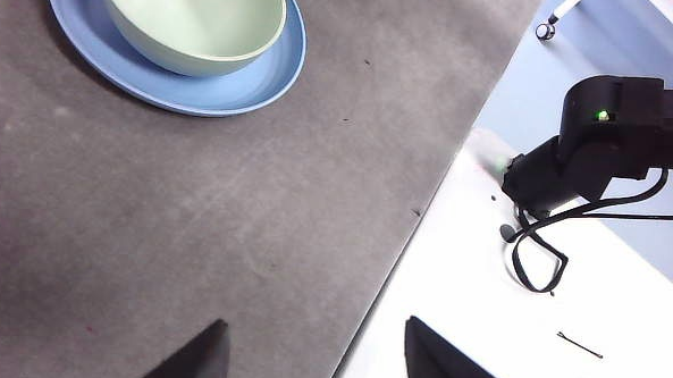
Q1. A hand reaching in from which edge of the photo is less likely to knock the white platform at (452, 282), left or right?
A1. left

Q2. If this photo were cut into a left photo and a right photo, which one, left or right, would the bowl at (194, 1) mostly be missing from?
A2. right

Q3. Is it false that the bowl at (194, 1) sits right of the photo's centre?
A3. yes

